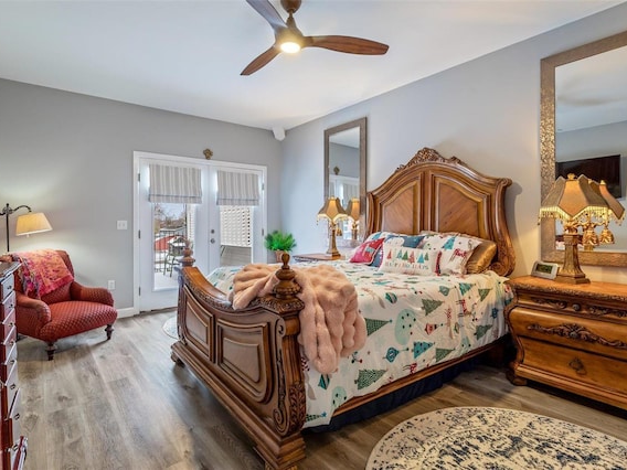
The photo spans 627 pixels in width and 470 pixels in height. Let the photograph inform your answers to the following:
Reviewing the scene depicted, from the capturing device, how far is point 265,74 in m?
3.56

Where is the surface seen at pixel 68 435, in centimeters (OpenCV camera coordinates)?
(-142, 116, 188)

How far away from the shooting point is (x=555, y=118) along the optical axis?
110 inches

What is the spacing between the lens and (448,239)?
302cm

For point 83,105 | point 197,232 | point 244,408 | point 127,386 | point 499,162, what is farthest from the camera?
point 197,232

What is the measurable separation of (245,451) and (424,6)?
3172 millimetres

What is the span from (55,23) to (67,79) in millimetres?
1210

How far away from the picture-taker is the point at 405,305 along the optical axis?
211cm

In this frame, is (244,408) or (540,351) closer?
(244,408)

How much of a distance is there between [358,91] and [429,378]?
3.25m

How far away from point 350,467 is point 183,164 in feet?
14.4

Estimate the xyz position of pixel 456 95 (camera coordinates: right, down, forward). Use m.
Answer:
(1.46, -1.43, 3.47)

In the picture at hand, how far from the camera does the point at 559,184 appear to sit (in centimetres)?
252

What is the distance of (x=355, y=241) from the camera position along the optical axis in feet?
14.6

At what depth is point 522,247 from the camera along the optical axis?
302 centimetres

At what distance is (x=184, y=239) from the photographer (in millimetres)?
4892

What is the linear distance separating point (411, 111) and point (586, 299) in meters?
2.53

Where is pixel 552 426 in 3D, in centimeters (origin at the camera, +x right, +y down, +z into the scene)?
(140, 113, 202)

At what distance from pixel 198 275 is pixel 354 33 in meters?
2.42

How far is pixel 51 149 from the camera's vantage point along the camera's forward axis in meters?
3.83

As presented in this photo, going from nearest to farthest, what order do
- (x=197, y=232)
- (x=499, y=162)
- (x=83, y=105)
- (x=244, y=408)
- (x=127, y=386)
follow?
(x=244, y=408) < (x=127, y=386) < (x=499, y=162) < (x=83, y=105) < (x=197, y=232)

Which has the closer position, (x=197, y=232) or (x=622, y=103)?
(x=622, y=103)

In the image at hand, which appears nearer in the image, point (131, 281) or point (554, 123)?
point (554, 123)
